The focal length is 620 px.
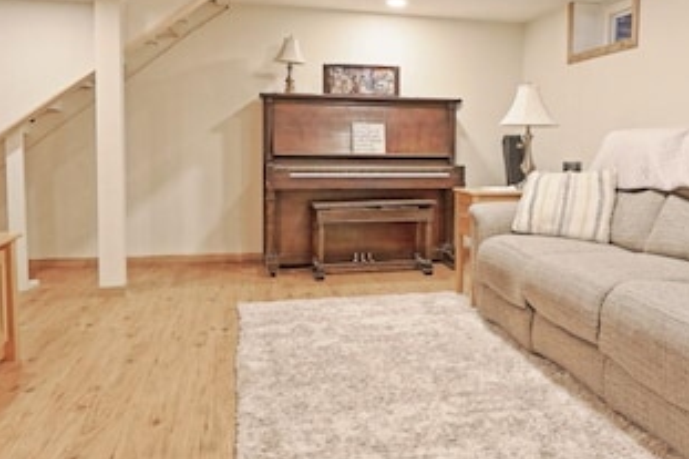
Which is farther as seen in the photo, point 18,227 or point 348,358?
point 18,227

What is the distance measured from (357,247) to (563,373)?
2595 mm

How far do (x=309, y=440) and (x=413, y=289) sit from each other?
2.15 m

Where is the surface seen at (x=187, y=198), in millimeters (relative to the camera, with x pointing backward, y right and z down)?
(-5074, -1206, -259)

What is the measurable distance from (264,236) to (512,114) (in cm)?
208

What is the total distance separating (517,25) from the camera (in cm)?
538

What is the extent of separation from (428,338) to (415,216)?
1.78 meters

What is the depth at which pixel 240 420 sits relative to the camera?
2.26 metres

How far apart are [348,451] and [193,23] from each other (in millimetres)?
3894

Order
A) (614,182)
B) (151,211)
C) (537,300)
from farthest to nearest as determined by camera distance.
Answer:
(151,211) → (614,182) → (537,300)

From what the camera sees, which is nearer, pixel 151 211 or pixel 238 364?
pixel 238 364

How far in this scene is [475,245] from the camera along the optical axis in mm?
3377

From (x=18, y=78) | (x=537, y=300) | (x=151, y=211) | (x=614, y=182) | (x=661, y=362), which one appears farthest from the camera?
(x=151, y=211)

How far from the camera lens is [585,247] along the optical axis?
283 centimetres

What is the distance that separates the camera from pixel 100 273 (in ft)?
13.8

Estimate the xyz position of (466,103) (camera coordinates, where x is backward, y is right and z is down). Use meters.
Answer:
(-5.37, 1.11, -1.13)

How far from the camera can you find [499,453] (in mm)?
1921

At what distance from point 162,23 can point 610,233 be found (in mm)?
3130

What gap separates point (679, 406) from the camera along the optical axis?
1.76 metres

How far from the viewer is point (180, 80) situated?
495 cm

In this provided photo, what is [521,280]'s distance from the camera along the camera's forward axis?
2.69 metres

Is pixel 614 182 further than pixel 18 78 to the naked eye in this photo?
No

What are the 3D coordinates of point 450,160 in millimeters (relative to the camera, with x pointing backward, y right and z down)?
(-4992, 895, -571)
